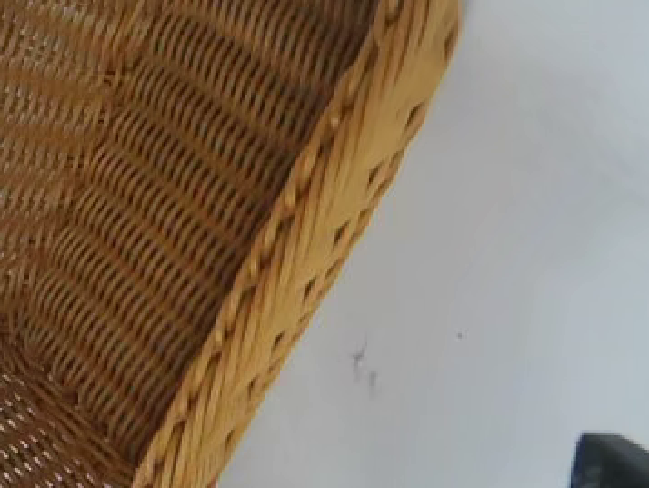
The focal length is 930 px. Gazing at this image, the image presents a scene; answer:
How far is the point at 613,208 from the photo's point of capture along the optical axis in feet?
0.936

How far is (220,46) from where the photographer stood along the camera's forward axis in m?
0.354

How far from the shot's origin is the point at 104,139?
15.14 inches

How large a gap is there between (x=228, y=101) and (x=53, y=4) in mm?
78

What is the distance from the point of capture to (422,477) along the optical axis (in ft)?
1.028

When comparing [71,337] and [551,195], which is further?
[71,337]

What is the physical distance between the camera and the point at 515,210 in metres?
0.300

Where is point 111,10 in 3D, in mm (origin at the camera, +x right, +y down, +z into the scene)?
(-85, -94, 367)

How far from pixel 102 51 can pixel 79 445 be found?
16.2 centimetres

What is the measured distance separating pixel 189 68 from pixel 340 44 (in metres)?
0.068

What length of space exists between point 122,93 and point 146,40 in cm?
2.4

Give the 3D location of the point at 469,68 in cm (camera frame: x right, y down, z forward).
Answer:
(4.7, -5.7, 30.9)

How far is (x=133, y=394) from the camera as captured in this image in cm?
37.3

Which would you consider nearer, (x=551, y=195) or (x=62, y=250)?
(x=551, y=195)

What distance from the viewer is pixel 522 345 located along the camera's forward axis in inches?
11.72

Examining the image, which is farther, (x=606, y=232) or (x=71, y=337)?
(x=71, y=337)

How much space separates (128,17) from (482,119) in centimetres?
15.4

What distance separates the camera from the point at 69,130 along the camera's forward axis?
0.382 meters

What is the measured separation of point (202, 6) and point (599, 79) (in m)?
0.152

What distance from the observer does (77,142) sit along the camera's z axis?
15.22 inches

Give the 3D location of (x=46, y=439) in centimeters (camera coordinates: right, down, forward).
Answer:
(-11.4, 8.1, 37.1)
